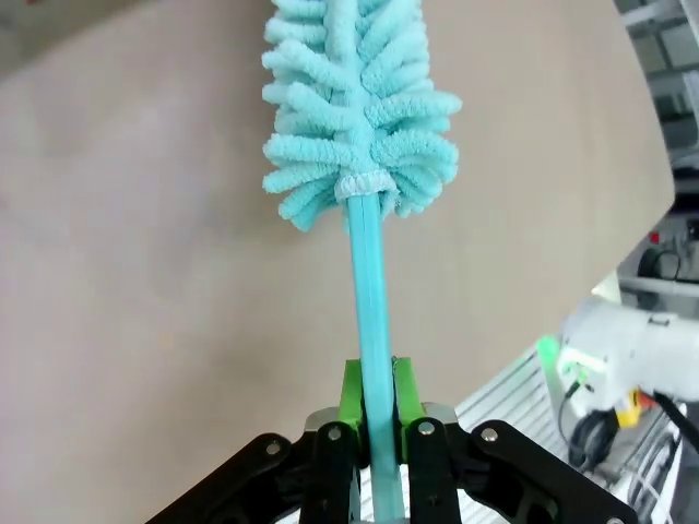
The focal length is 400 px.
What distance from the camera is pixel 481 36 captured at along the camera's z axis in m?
0.32

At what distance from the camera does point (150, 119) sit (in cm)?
22.7

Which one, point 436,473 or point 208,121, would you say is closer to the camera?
point 436,473

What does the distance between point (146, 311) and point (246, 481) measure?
0.618 ft

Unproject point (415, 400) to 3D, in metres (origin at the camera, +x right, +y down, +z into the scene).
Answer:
(0.019, 0.041, 0.119)

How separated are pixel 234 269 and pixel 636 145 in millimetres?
524

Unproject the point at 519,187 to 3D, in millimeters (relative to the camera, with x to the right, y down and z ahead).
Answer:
(153, -77, 345)

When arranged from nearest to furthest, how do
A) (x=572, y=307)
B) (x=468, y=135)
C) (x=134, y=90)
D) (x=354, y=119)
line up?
(x=354, y=119)
(x=134, y=90)
(x=468, y=135)
(x=572, y=307)

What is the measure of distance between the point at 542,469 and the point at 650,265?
2.60m

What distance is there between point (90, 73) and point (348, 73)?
0.731 ft

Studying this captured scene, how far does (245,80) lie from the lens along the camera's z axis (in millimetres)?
249

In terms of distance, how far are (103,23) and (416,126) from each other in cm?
25.8

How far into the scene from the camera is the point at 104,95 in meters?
0.21

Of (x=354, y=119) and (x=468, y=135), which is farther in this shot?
(x=468, y=135)

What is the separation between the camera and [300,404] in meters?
0.28

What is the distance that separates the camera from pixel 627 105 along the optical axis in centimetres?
41.9

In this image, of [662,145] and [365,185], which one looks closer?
[365,185]

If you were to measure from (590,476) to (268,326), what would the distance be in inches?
30.97

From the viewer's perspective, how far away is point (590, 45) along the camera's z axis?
0.38m

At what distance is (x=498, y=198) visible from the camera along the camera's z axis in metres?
0.34

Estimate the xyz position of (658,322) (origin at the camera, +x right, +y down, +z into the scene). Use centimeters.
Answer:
(43.1, 7.6, 44.6)

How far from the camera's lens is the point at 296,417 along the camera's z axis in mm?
283

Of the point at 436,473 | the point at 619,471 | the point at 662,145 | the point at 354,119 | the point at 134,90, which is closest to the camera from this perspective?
the point at 436,473
